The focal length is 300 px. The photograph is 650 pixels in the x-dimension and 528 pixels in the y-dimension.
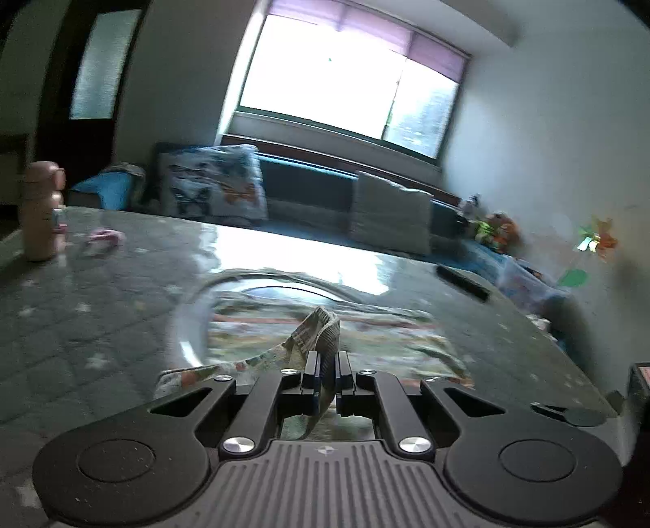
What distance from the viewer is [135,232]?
0.494 m

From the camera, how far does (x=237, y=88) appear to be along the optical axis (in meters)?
2.011

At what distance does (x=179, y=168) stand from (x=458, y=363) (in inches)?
65.45

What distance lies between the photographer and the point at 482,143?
2193mm

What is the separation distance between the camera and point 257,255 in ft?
1.811

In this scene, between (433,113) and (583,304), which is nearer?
(583,304)

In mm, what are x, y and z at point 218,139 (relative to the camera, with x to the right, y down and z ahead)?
(-758, -1006, 1832)

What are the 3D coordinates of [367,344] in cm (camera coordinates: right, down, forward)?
(5.3, 8.0, 39.5)

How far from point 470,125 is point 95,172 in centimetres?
325.0

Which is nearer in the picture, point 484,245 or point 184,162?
point 184,162

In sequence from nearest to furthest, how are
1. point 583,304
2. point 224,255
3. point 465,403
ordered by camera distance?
point 465,403 → point 224,255 → point 583,304

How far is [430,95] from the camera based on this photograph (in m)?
2.479

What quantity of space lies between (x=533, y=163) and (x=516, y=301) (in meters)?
1.040

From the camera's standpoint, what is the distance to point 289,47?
2.074 meters

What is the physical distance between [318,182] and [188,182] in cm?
84.2

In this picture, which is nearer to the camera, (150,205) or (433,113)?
(150,205)

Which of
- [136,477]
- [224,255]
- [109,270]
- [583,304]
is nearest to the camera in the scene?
[136,477]

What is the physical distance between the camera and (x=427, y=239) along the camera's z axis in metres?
2.058

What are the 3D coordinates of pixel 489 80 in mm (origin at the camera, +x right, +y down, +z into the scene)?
(1494, -1887, 2009)

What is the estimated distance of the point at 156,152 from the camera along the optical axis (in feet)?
5.115

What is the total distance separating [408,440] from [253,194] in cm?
174.0

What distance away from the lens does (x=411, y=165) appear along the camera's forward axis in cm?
271.1

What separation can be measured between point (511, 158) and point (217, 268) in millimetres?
2340
